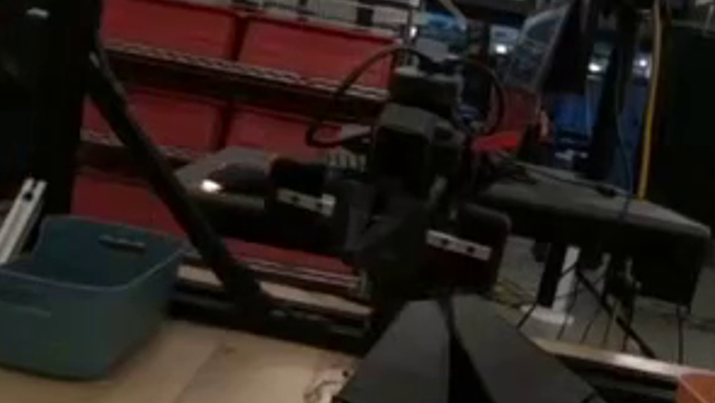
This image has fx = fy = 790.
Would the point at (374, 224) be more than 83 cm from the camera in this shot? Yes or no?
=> no
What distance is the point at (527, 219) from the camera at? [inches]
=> 43.1 in
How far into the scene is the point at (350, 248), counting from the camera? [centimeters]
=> 54.5 cm
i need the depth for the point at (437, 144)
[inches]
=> 23.7 in
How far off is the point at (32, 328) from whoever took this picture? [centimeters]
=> 57.1 cm
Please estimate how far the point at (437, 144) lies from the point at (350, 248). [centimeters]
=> 11.5 cm
